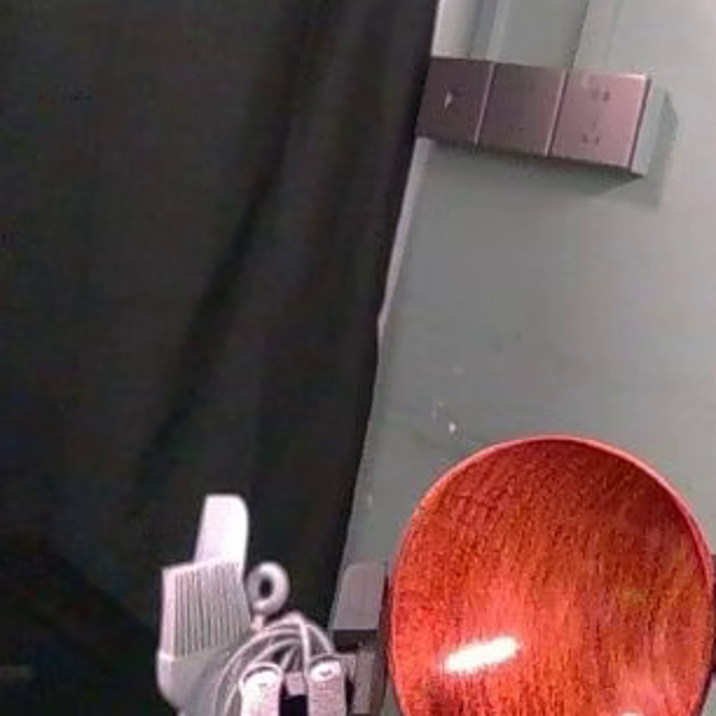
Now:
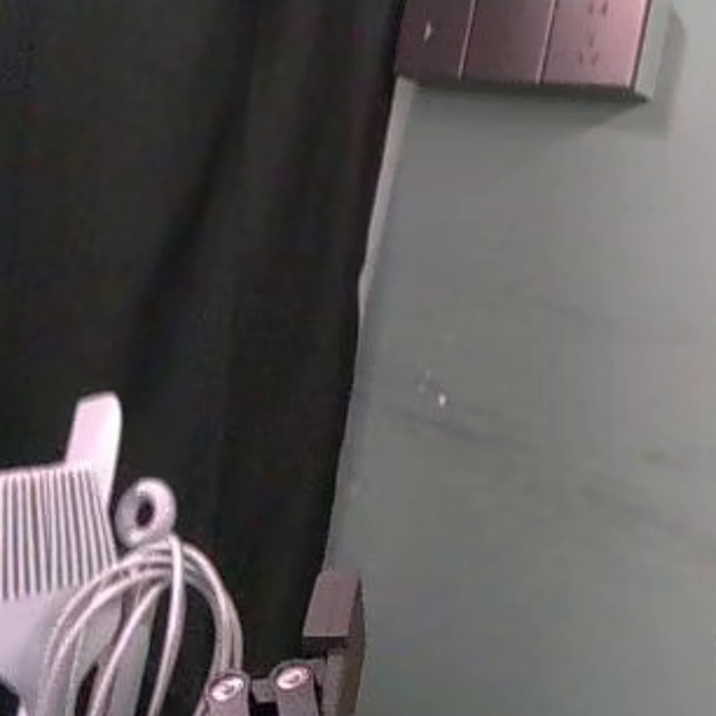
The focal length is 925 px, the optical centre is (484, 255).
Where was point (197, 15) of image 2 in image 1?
[245, 83]
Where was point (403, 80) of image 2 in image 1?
[423, 140]
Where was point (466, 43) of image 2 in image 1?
[482, 113]
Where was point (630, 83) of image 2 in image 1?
[627, 162]
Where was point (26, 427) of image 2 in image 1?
[90, 443]
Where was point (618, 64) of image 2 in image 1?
[617, 145]
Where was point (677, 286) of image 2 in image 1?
[662, 343]
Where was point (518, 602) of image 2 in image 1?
hidden
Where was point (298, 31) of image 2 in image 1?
[332, 95]
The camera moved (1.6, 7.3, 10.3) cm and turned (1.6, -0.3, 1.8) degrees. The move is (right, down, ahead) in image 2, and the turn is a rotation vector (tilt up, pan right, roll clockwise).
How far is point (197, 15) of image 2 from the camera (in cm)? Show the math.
In image 1: (245, 83)
Lens distortion: small
With the camera's turn undone = (245, 83) rotated by (-1.6, 0.3, -1.8) degrees = (246, 117)
Shift in y = 117 - 15 = 102 px
Pixels from centre = 117 - 255 = -138 px
Depth = (focal length * move down - pixels from centre * move ahead) / shift = (925 * 7.3 - (-138) * 10.3) / 102 = (6752.5 - (-1421.4)) / 102 = 8173.9 / 102 = 80.1 cm
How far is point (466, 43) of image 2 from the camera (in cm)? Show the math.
In image 1: (482, 113)
Lens distortion: small
With the camera's turn undone = (482, 113) rotated by (-1.6, 0.3, -1.8) degrees = (483, 139)
Shift in y = 139 - 43 = 96 px
Pixels from centre = 139 - 255 = -116 px
Depth = (focal length * move down - pixels from centre * move ahead) / shift = (925 * 7.3 - (-116) * 10.3) / 96 = (6752.5 - (-1194.8)) / 96 = 7947.3 / 96 = 82.8 cm
